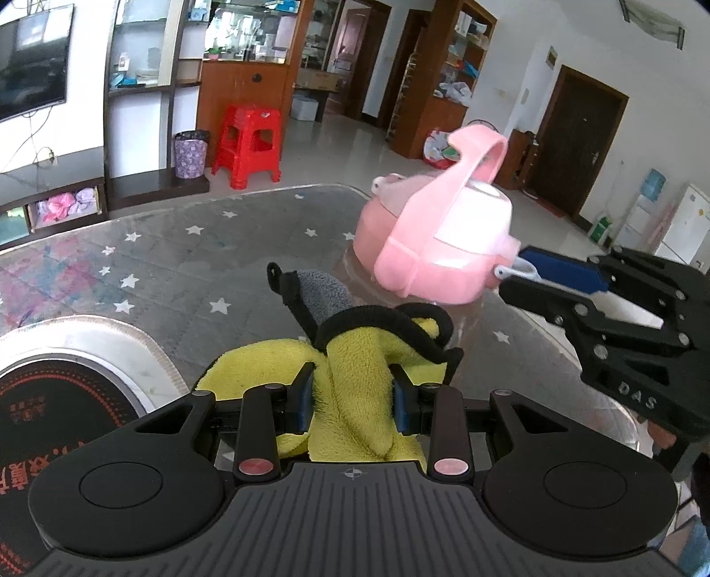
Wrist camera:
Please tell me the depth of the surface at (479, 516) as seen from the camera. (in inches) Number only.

1.9

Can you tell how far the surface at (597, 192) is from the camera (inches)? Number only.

126.5

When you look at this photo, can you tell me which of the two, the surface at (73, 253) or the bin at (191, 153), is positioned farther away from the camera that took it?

bin at (191, 153)

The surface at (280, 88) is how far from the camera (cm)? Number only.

206.9

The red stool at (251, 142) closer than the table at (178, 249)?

No.

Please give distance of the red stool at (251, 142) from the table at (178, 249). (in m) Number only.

1.765

